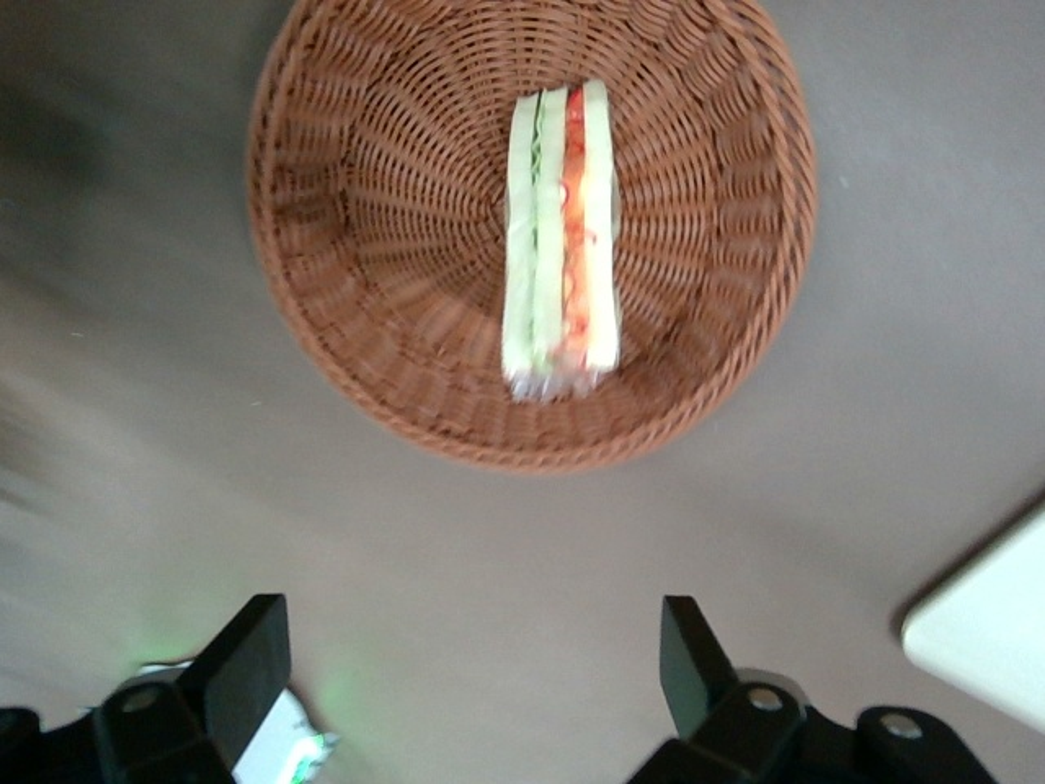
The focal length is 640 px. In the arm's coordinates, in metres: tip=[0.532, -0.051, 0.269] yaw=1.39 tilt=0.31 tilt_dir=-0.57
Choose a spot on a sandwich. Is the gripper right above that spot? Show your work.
Sandwich: at (562, 244)
Going straight down, the gripper lands at: (534, 386)
Gap right in the image ~ 0.009 m
Gap up in the image ~ 0.056 m
Image right, in the arm's axes = (cos(yaw), sin(yaw)) = (cos(1.39), sin(1.39)) = (0.180, 0.984)
Image up, in the arm's axes = (-sin(yaw), cos(yaw)) = (-0.984, 0.180)
Move = gap right * image right + gap up * image up = 0.009 * (0.180, 0.984) + 0.056 * (-0.984, 0.180) = (-0.053, 0.019) m
Goal = tip + move = (0.532, -0.051) + (-0.053, 0.019) = (0.479, -0.032) m
Length of the move = sqrt((-0.053)**2 + 0.019**2) = 0.056 m
Lined up (within 0.02 m)? 0.056 >= 0.02, so no
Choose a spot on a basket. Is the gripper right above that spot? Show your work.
Basket: at (360, 294)
Going straight down, the gripper lands at: (534, 386)
Gap right in the image ~ -0.122 m
Gap up in the image ~ 0.005 m
Image right, in the arm's axes = (cos(yaw), sin(yaw)) = (cos(1.39), sin(1.39)) = (0.180, 0.984)
Image up, in the arm's axes = (-sin(yaw), cos(yaw)) = (-0.984, 0.180)
Move = gap right * image right + gap up * image up = -0.122 * (0.180, 0.984) + 0.005 * (-0.984, 0.180) = (-0.027, -0.119) m
Goal = tip + move = (0.532, -0.051) + (-0.027, -0.119) = (0.505, -0.170) m
Length of the move = sqrt((-0.027)**2 + (-0.119)**2) = 0.122 m
Lined up (within 0.02 m)? 0.122 >= 0.02, so no
